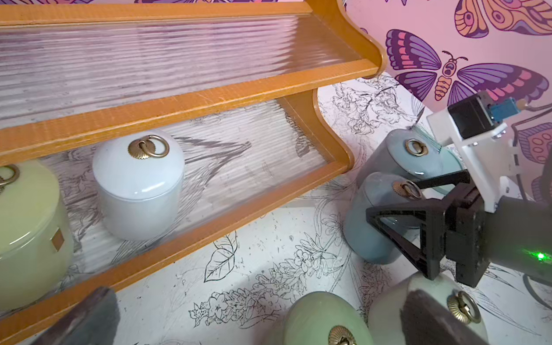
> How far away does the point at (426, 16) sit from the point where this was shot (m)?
The depth is 0.660 m.
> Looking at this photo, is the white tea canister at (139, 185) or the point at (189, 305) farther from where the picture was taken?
I think the point at (189, 305).
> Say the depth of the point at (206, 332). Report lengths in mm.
Its depth is about 283 mm.
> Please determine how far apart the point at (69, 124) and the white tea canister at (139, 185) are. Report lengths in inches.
~3.0 in
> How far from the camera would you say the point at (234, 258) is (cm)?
Roughly 32.9 cm.
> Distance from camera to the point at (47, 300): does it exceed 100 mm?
Yes
